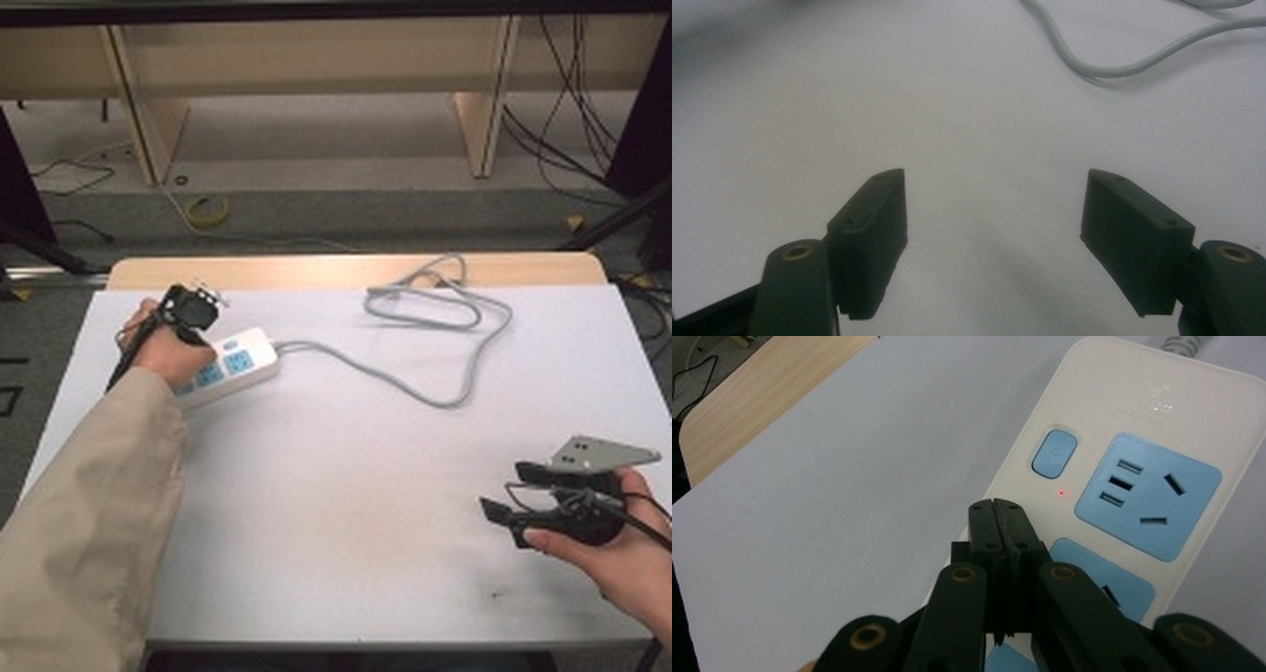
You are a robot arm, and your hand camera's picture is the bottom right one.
How far off is the blue switch @ [1053, 454] from whoever took this picture?
Answer: around 11.1cm
What is the longest measurement of the blue switch @ [1053, 454]?
Answer: around 1.9cm
distance from camera to the small red lamp @ [1060, 493]?
Answer: around 10.8cm
What's the blue switch @ [1053, 454]'s width?
Answer: around 1.1cm
